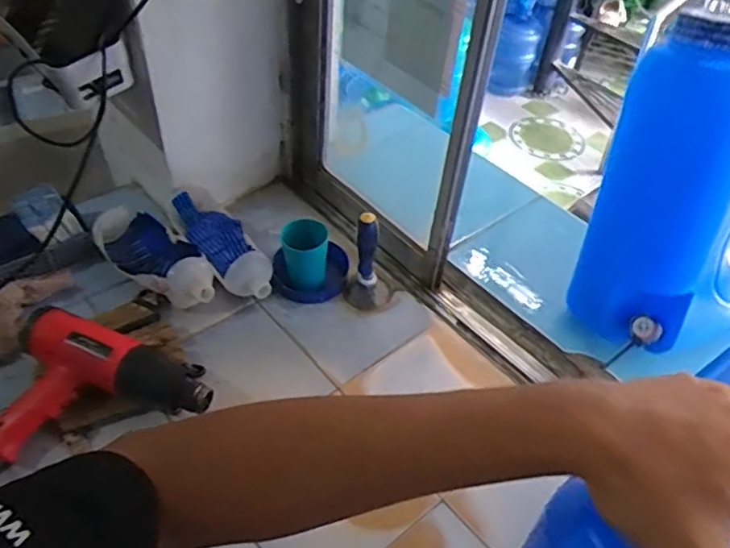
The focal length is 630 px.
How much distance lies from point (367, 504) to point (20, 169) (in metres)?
1.236

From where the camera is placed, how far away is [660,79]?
2.476ft

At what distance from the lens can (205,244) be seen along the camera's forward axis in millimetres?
1081

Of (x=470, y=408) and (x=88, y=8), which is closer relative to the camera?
(x=470, y=408)

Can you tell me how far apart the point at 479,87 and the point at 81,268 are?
0.704 metres

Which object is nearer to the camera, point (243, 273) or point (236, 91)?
point (243, 273)

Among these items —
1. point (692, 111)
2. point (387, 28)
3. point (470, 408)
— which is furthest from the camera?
point (387, 28)

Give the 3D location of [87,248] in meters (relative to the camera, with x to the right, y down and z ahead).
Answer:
(-0.463, -0.042, 1.044)

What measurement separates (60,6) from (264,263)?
1.666 feet

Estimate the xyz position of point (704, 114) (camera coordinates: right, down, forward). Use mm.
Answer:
(401, -188, 739)

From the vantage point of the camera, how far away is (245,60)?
43.01 inches

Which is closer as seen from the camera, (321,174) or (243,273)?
(243,273)

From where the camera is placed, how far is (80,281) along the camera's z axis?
1030mm

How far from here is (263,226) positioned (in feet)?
3.757

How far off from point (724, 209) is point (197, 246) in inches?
31.36

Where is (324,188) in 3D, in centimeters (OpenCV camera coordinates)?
(-7.7, -16.2, 119.0)

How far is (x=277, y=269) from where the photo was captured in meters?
1.019

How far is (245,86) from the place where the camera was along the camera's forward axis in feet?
3.729

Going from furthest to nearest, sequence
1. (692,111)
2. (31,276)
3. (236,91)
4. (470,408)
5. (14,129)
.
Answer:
(14,129) > (236,91) > (31,276) > (692,111) > (470,408)

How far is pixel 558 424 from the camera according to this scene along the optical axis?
292 millimetres

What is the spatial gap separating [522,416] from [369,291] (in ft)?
2.303

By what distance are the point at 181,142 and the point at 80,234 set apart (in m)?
0.241

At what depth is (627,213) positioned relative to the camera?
0.866 metres
